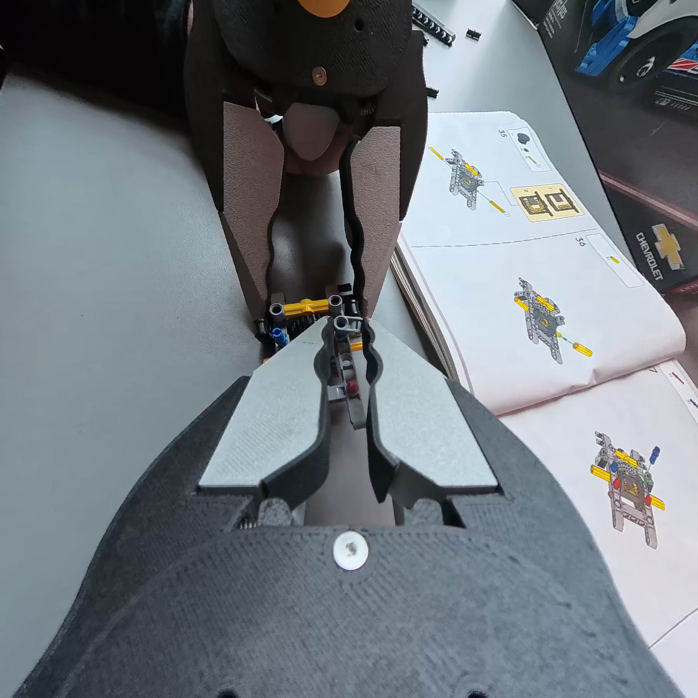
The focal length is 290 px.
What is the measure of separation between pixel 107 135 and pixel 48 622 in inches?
10.53

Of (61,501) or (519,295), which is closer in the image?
(61,501)

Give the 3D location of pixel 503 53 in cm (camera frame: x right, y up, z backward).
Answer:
(17.5, 33.4, -33.2)

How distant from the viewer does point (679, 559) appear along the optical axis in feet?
0.55

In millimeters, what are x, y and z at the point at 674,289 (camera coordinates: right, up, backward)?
(258, 47, -233)

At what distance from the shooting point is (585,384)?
187mm

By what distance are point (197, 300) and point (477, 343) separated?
16.7cm

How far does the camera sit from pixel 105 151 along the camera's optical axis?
7.58 inches

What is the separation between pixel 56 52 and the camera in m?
0.19

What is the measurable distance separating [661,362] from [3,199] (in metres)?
0.44

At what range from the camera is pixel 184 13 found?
0.17 meters

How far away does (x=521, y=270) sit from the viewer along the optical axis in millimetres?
218

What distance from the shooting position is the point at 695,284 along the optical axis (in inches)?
8.79

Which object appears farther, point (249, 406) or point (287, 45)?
point (287, 45)

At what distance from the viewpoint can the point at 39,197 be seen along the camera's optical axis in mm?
173

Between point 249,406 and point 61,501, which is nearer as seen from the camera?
point 249,406

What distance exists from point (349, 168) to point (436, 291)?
3.50 inches

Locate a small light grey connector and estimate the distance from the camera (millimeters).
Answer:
[345, 323], 152 millimeters
